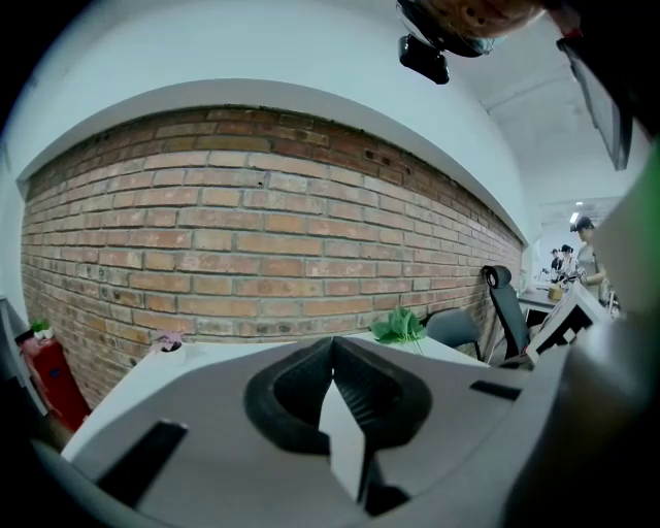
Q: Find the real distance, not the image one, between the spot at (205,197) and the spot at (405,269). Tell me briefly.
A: approx 26.3 inches
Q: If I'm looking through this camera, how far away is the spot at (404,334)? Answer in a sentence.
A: Its depth is about 15.2 inches.
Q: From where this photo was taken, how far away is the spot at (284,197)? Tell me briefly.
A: Maybe 15.4 inches.
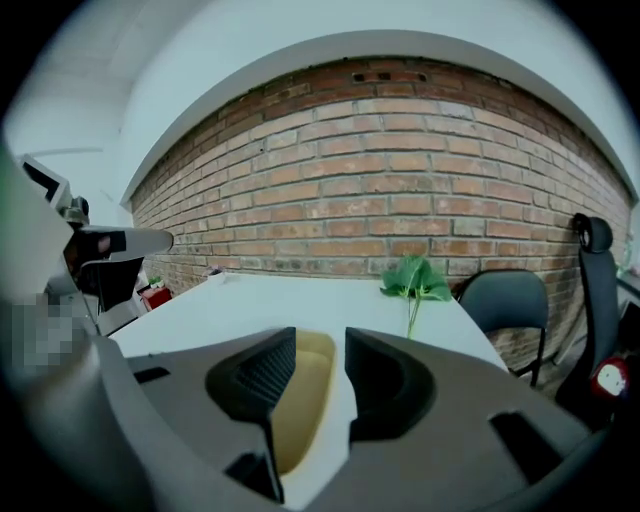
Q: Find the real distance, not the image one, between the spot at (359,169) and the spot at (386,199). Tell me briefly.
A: approx 4.2 inches
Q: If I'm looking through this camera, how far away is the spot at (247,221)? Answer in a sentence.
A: Its depth is about 19.6 inches.
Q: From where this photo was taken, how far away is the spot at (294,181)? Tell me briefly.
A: Maybe 16.3 inches.
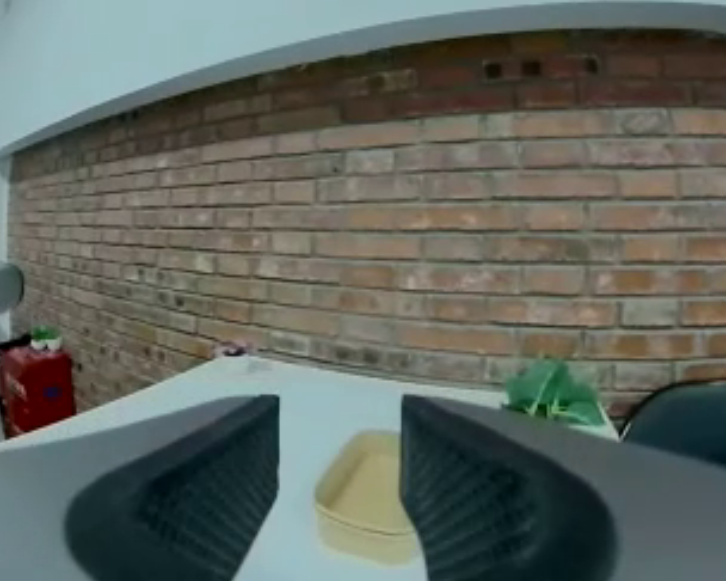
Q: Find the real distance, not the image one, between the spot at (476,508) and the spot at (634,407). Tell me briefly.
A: approx 28.1 inches
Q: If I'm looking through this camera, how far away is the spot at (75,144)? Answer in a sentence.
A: Its depth is about 41.9 inches.
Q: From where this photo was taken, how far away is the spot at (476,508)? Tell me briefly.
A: Maybe 3.4 inches.
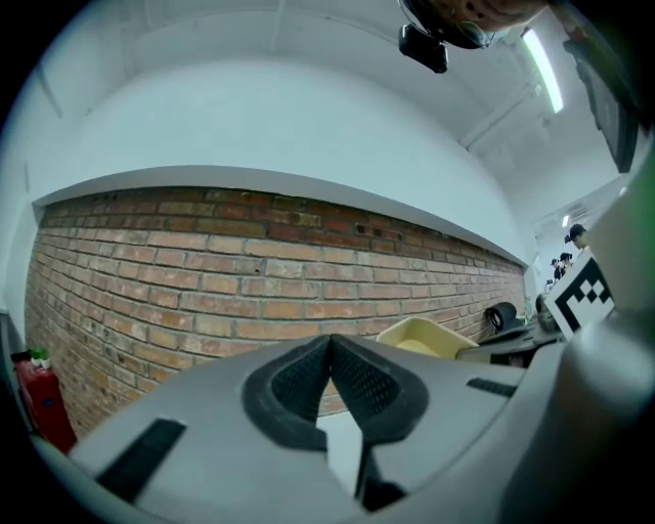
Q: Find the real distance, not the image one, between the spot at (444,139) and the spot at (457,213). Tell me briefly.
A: approx 39.8 inches
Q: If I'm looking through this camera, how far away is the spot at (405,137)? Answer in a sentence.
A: Its depth is about 25.5 inches.
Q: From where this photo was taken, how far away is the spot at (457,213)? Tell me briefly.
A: Maybe 23.6 inches.
